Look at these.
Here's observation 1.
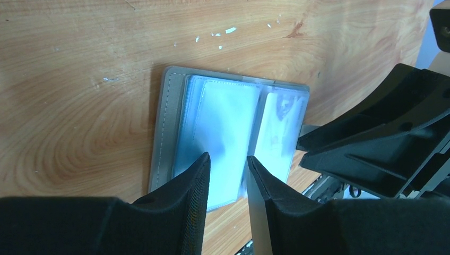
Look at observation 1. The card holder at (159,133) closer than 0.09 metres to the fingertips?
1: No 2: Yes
2

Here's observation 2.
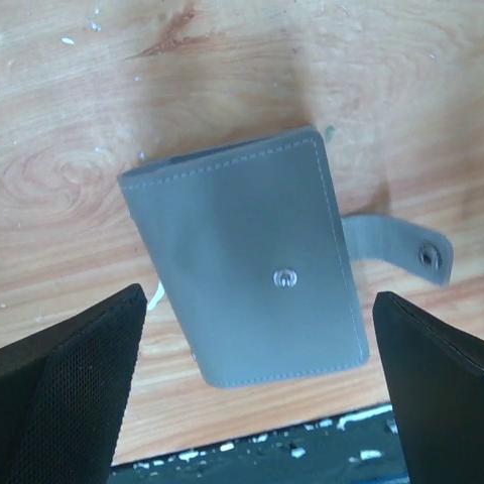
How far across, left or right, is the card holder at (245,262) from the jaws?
Left by 0.006 metres.

